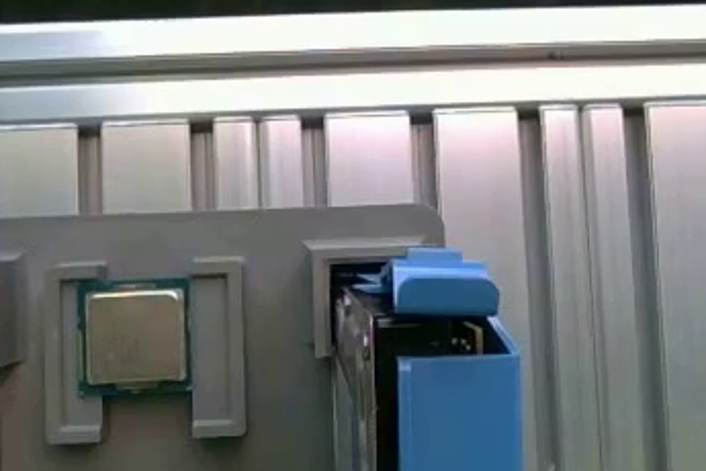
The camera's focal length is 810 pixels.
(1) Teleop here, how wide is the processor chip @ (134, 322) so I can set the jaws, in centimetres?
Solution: 3.4 centimetres
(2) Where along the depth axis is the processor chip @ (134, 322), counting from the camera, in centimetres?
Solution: 26.2 centimetres
